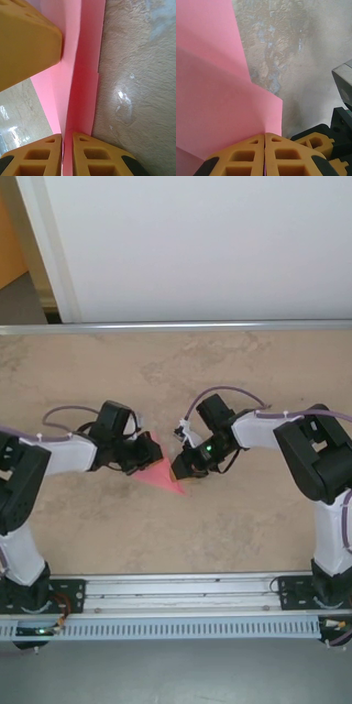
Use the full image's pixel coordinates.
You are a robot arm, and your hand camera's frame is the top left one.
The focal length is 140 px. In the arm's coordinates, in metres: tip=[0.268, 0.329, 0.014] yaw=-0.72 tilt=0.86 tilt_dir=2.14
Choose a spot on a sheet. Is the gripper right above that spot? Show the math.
Sheet: at (86, 55)
Where the gripper would land: (68, 139)
Gap right in the image: about 0.014 m
Gap up in the image: about 0.054 m
Image right, in the arm's axes = (cos(yaw), sin(yaw)) = (cos(-0.72), sin(-0.72)) = (0.752, -0.659)
Image up, in the arm's axes = (-sin(yaw), cos(yaw)) = (0.659, 0.752)
Move = gap right * image right + gap up * image up = 0.014 * (0.752, -0.659) + 0.054 * (0.659, 0.752) = (0.046, 0.031) m
Goal = tip + move = (0.268, 0.329) + (0.046, 0.031) = (0.314, 0.360) m
Distance to move = sqrt(0.046^2 + 0.031^2) = 0.055 m
Lined up (within 0.02 m)? 0.055 >= 0.02, so no
